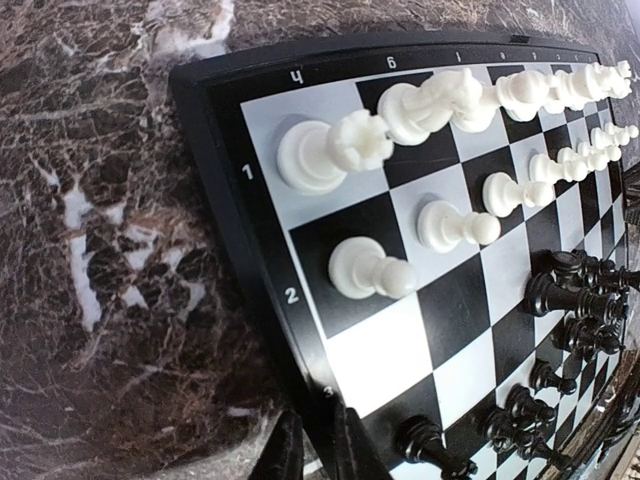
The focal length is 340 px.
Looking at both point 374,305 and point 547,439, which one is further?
point 547,439

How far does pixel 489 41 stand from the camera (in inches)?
4.32

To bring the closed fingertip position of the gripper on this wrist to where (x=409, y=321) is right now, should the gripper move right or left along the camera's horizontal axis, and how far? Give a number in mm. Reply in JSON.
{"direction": "right", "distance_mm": 27}

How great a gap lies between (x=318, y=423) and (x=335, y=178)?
0.069 metres

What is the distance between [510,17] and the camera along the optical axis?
0.141 metres

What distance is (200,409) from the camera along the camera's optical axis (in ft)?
0.305

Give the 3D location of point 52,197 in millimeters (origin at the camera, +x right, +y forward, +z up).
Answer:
(-69, 73, 12)

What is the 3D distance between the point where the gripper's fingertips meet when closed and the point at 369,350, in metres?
0.027

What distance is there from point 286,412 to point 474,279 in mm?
76

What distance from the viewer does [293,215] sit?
8.4 cm

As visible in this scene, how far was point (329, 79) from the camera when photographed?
0.085 meters

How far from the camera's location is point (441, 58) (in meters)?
0.098

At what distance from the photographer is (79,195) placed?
0.251 feet

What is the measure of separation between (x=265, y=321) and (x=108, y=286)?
1.74 inches

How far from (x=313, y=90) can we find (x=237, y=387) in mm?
88

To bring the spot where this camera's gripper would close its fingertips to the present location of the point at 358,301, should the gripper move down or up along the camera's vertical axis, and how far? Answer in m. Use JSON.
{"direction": "up", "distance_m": 0.038}

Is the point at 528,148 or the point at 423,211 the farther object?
the point at 528,148

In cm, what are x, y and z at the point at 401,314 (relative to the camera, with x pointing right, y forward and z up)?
(2.7, 9.8, -2.2)

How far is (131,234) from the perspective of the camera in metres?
0.083

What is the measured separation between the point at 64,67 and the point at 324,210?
0.085 metres

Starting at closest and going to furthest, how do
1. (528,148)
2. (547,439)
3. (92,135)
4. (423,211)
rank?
1. (92,135)
2. (423,211)
3. (528,148)
4. (547,439)

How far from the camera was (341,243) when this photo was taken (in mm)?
88

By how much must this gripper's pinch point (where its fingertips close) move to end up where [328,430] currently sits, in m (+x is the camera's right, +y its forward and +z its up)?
(0.003, -0.001, -0.002)

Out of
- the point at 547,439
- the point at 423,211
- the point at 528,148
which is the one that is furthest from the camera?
the point at 547,439

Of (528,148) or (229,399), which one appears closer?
(229,399)

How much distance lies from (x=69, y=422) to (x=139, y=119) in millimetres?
93

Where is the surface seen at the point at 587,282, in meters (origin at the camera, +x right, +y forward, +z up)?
(0.138, 0.132, -0.021)
